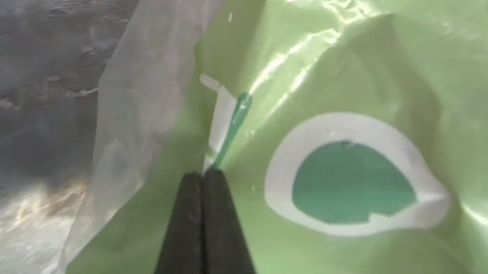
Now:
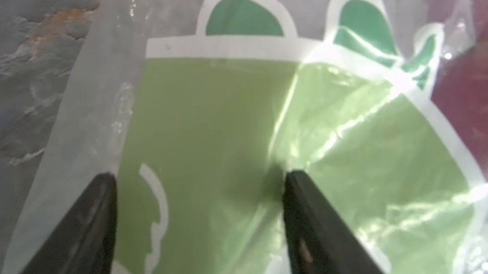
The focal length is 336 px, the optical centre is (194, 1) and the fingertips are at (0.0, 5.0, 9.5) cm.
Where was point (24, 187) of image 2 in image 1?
[80, 119]
